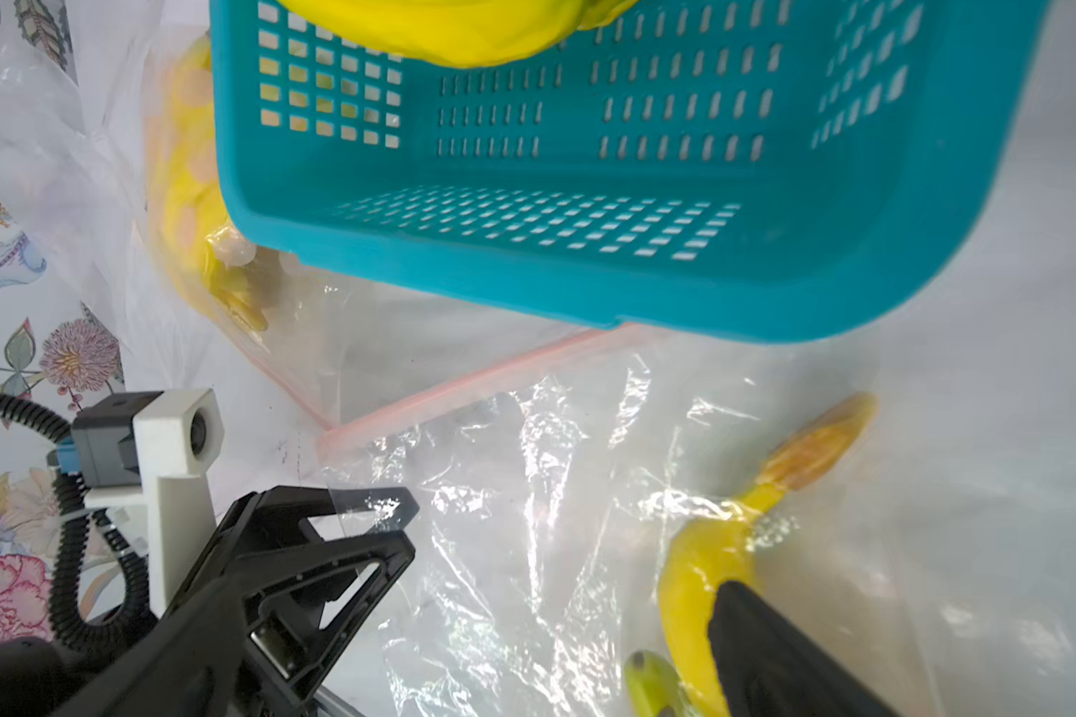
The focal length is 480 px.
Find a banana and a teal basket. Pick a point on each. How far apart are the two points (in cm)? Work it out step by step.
Banana: at (785, 473), depth: about 18.1 cm
Teal basket: at (728, 170), depth: about 19.4 cm
Offset in the image plane: about 11.2 cm
Depth offset = 19.4 - 18.1 = 1.3 cm
Total distance = sqrt(offset in the image plane^2 + depth offset^2) = sqrt(11.2^2 + 1.3^2) = 11.3 cm
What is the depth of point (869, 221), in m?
0.100
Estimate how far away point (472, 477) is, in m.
0.299
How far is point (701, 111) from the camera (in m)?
0.196
